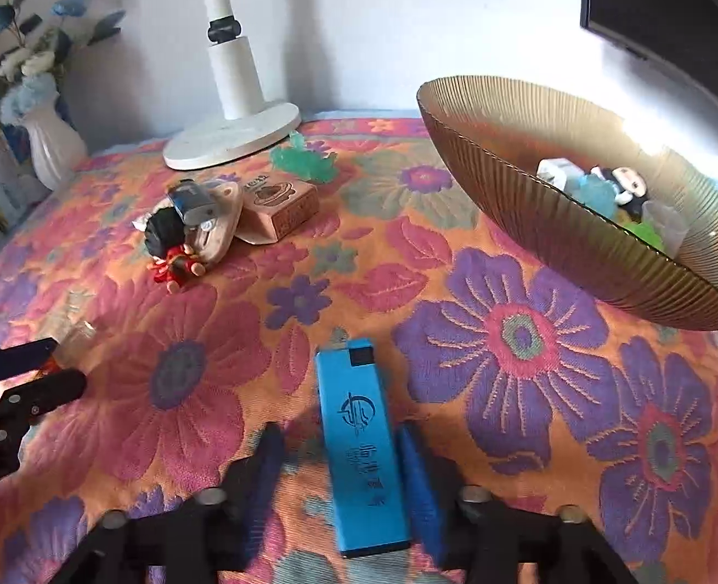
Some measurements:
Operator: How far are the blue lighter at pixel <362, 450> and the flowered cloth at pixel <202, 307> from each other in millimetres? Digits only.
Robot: 115
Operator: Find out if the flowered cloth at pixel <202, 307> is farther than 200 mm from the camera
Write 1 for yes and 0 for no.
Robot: 0
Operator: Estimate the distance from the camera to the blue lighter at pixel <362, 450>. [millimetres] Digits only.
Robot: 93
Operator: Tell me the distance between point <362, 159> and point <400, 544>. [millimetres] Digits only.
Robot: 255
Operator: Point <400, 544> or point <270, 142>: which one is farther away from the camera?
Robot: point <270, 142>
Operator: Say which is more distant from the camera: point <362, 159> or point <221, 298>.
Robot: point <362, 159>
